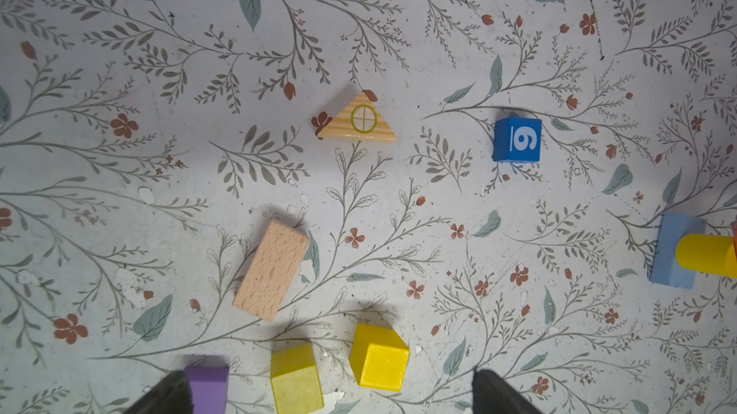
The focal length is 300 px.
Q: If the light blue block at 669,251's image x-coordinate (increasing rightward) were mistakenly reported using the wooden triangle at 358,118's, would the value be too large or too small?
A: too small
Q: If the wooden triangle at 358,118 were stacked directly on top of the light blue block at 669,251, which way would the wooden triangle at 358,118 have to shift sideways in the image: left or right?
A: right
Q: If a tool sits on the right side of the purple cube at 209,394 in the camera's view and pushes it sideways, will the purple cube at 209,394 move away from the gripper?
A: yes
